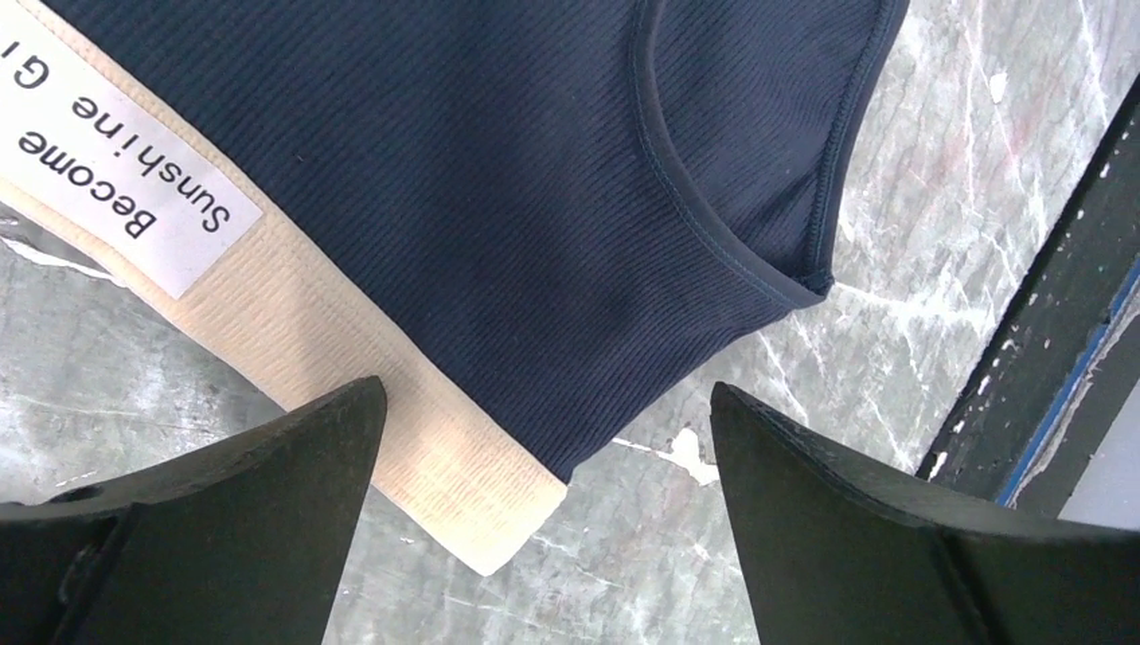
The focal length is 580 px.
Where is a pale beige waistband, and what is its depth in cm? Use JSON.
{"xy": [274, 309], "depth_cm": 14.0}
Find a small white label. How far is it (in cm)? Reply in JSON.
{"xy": [93, 157], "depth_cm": 11.9}
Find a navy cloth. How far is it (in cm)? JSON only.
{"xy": [555, 167], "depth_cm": 15.1}
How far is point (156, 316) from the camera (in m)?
0.132
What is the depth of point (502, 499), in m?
0.170
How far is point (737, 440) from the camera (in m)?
0.127
